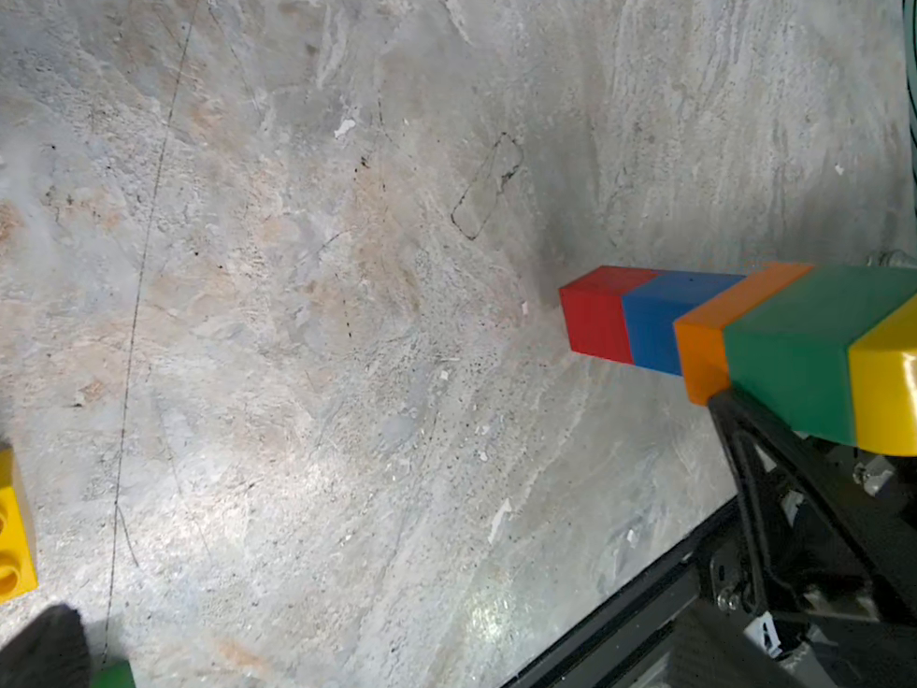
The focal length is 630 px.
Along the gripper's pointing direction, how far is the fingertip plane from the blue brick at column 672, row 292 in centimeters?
18 cm
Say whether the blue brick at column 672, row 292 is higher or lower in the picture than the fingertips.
higher
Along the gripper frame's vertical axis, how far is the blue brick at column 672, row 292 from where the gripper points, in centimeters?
down: 4 cm
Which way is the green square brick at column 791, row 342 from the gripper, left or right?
right
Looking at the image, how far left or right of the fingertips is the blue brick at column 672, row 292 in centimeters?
right: 13 cm
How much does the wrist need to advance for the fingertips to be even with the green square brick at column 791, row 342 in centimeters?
11 cm
